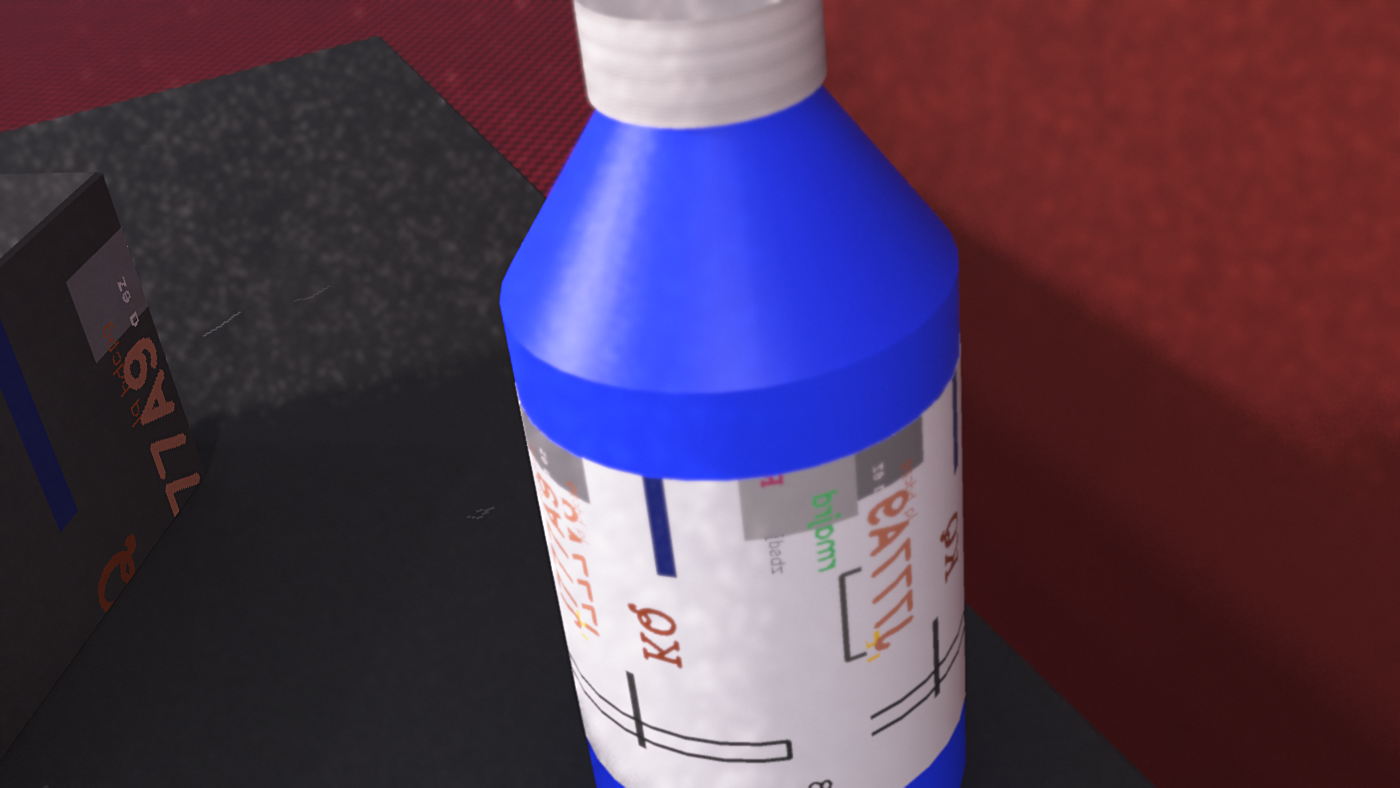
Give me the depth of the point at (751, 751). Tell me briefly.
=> It's roughly 0.216 meters from the lens.
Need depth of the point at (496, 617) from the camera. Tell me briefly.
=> About 0.293 meters from the camera.
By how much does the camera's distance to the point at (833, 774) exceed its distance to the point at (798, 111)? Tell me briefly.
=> By about 0.032 meters.
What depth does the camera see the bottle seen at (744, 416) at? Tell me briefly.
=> Roughly 0.186 meters.
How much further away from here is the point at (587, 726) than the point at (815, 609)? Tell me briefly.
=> The point at (587, 726) is 0.037 meters farther back.
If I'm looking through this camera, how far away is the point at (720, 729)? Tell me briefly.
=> Roughly 0.215 meters.
